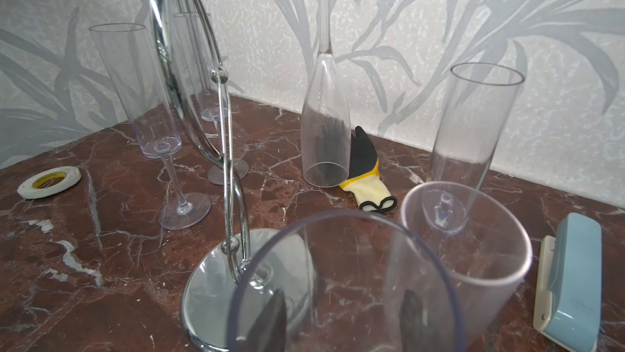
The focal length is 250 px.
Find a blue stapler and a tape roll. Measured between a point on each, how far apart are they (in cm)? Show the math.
Blue stapler: pixel (568, 296), depth: about 25.3 cm
Tape roll: pixel (52, 181), depth: about 42.6 cm
Gap across the image: about 72.6 cm
Depth gap = 42.6 - 25.3 = 17.3 cm
Straight-line distance = sqrt(gap across the image^2 + depth gap^2) = sqrt(72.6^2 + 17.3^2) = 74.6 cm
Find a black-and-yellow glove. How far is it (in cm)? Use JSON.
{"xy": [374, 199], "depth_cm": 40.3}
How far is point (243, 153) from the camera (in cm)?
51.7
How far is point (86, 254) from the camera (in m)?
0.33
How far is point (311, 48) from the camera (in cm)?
61.1
